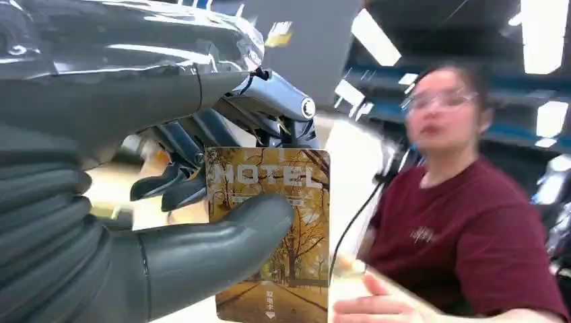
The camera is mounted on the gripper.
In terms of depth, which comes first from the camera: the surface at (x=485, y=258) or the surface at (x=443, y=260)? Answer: surface at (x=485, y=258)
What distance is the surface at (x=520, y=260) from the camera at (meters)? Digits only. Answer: 0.470
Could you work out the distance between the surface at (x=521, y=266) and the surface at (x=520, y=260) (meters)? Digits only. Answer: 0.010
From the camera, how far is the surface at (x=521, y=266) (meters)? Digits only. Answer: 0.464
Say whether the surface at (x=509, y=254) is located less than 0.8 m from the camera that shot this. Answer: Yep.
